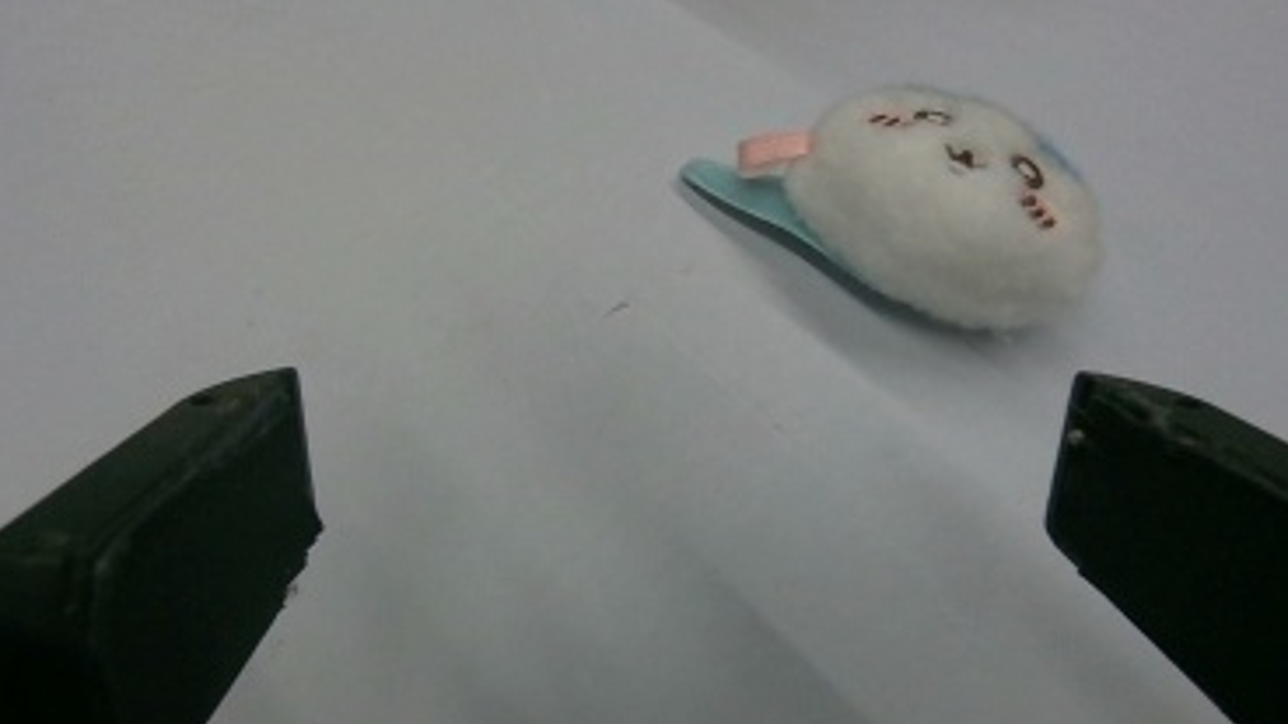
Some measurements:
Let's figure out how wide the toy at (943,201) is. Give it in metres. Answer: 0.060
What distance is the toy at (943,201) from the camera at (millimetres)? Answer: 143
